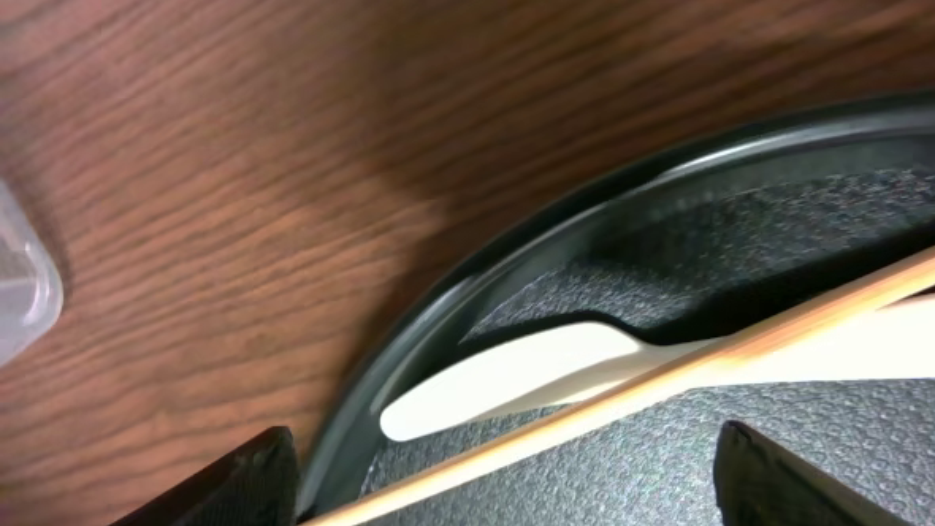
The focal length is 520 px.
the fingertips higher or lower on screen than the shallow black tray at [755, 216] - Lower.
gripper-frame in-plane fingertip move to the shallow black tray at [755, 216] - 2.5 inches right; 1.3 inches up.
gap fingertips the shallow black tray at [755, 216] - 3.5 inches.
